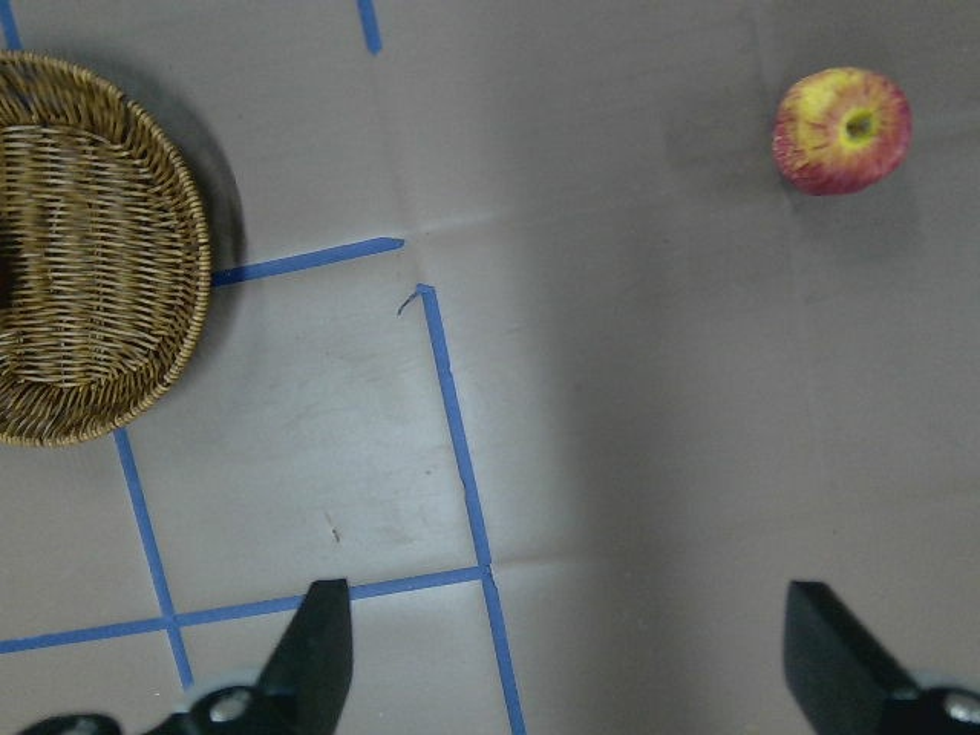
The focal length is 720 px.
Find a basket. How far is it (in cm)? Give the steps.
Position in the image: (103, 228)
Endpoints: (104, 81), (104, 432)
Apparent size = 432 - 81 = 351 px
Actual size ≈ 21.6 cm
Distance from the camera = focal length × actual size / apparent size = 720 × 21.6 / 351 = 44.3 cm
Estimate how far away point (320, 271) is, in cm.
47.2
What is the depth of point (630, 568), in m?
0.485
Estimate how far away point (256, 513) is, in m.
0.497
